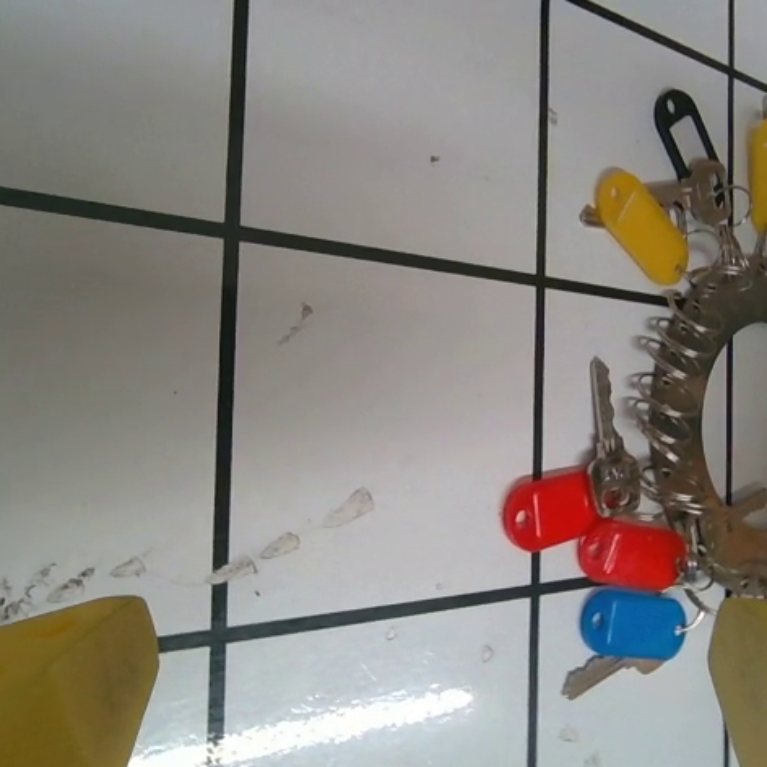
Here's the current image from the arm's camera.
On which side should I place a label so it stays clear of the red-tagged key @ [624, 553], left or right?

left

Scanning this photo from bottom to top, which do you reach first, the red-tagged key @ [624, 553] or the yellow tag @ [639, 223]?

the red-tagged key

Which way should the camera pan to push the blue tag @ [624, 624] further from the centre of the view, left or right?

left

